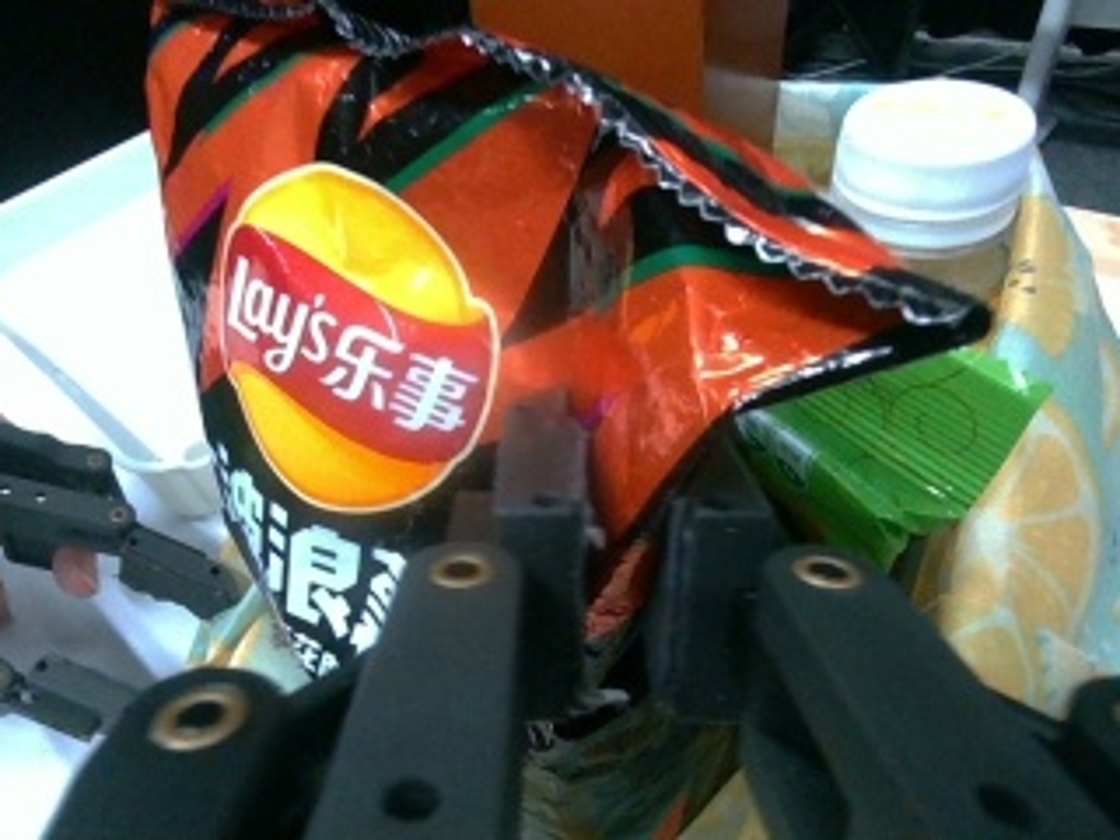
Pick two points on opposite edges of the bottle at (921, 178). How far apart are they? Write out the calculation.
True size ≈ 3.0 cm
Edge pixels: (833, 159), (1017, 199)
Size in pixels = √((1017 − 833)² + (199 − 159)²) = 188 px
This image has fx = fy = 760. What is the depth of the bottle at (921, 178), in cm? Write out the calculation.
Depth = focal length × true size ÷ size in pixels = 760 × 3.0 ÷ 188 = 12.1 cm
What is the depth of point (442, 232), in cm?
10.2
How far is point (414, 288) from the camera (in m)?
0.106
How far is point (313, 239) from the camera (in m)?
0.113
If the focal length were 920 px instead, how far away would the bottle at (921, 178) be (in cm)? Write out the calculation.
Depth = focal length × true size ÷ size in pixels = 920 × 3.0 ÷ 188 = 14.7 cm
